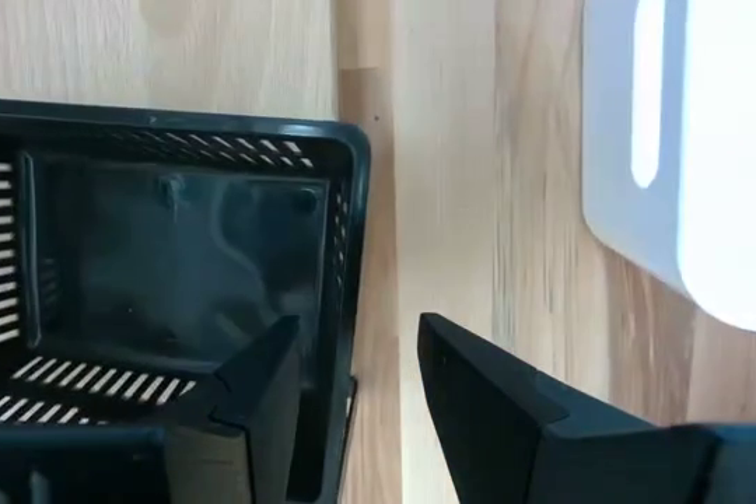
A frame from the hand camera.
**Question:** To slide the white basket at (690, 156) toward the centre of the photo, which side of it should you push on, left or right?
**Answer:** Right

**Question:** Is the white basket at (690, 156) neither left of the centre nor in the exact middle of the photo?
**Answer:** Yes

